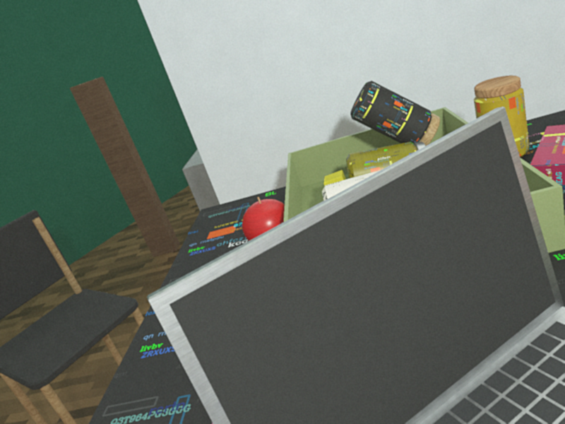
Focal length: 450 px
Query: Which is closer to where the photo was taken from, the jar at 394,115 or the spot at 454,177?
Result: spot at 454,177
Query: Report the depth value at the spot at 320,367. I need it in mm.
Result: 306
Query: For this image, is the spot at 352,268 less than 100mm away from the camera? Write 1 for yes and 0 for no.
Result: 0
Query: Depth of the spot at 506,117 from the viewer? I need it in mm.
Result: 365
Query: Is the spot at 335,355 out past 680mm from the camera? Write 1 for yes and 0 for no.
Result: 0
Query: How much distance separates the camera from the spot at 249,203? I need it in mm.
Result: 908
